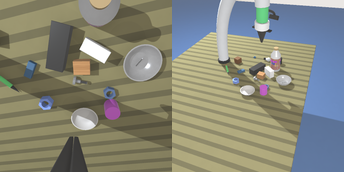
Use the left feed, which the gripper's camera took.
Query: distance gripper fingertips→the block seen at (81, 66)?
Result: around 224 millimeters
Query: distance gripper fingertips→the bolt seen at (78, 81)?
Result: around 242 millimeters
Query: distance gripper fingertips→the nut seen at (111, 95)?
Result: around 270 millimeters
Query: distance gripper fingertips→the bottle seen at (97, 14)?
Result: around 172 millimeters
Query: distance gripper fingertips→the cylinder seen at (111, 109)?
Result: around 244 millimeters
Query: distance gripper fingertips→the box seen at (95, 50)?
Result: around 215 millimeters
